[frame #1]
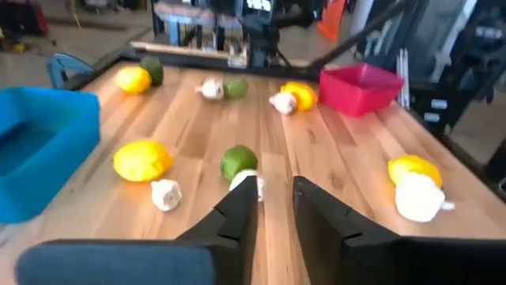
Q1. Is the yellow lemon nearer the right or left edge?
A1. right

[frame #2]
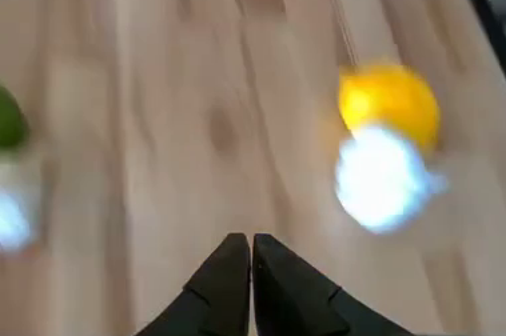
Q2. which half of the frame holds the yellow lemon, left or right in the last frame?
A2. right

